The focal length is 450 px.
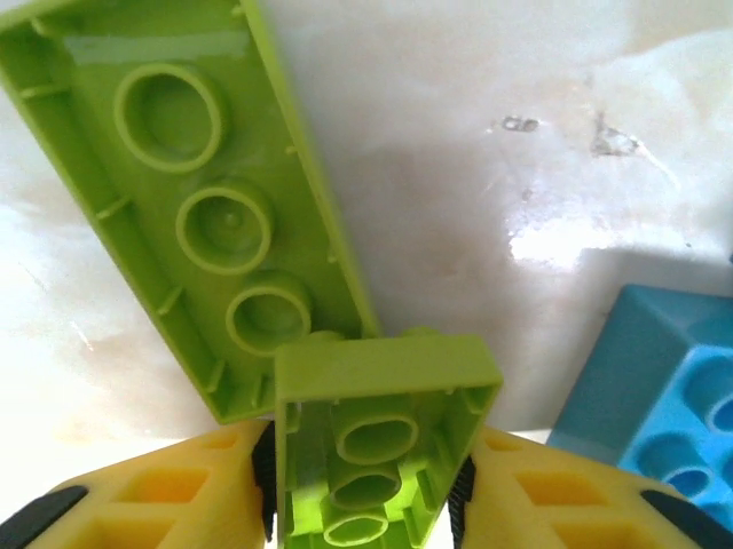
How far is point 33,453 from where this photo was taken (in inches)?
3.94

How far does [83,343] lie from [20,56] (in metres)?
0.05

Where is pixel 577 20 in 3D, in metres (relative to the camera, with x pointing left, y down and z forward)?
(-0.031, -0.036, 0.063)

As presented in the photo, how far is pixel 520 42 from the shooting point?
0.209 ft

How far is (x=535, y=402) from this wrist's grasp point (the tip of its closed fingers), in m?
0.04

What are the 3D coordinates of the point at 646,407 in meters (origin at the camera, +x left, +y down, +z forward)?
(-0.048, 0.021, 0.074)

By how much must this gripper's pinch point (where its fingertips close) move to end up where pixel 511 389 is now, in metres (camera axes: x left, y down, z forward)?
(-0.031, -0.011, 0.000)

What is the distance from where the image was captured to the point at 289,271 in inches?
2.95

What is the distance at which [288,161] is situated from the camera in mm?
67

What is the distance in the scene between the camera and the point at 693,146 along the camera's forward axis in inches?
2.80

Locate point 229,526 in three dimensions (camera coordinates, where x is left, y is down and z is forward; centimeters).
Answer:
(1.8, 3.5, 6.3)

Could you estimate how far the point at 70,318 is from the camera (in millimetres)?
84

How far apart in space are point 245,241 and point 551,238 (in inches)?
2.04

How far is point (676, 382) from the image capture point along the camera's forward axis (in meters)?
0.07

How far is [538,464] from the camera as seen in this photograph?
71 millimetres

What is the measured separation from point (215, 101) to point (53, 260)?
44 millimetres

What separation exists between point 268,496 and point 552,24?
0.294 feet

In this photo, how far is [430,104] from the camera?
2.66 inches

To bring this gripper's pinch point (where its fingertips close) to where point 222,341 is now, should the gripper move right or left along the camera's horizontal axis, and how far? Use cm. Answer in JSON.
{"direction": "left", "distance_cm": 2.5}

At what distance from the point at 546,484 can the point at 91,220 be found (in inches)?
3.16

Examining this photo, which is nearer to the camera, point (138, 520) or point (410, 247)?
point (138, 520)

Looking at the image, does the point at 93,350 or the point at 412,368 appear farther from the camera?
the point at 93,350
